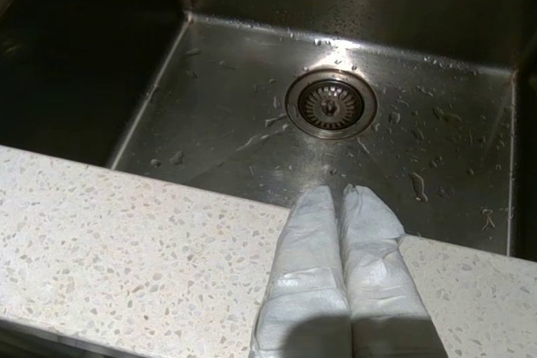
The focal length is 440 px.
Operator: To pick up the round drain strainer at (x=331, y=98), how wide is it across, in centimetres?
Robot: 12 cm
